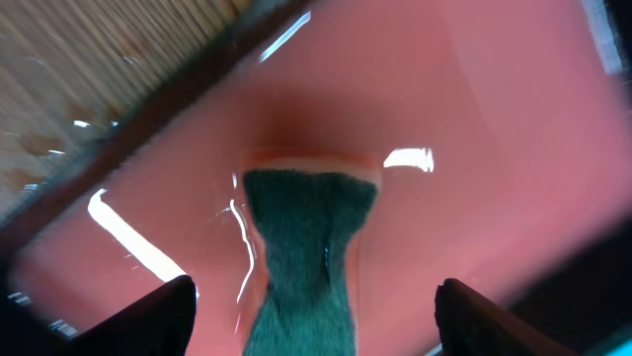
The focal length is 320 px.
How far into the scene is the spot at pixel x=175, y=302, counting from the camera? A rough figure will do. 82 mm
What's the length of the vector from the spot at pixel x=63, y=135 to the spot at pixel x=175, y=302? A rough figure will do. 90 mm
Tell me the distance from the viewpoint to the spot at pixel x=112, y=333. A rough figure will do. 60 mm
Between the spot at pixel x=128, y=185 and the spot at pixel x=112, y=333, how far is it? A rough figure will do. 78 mm
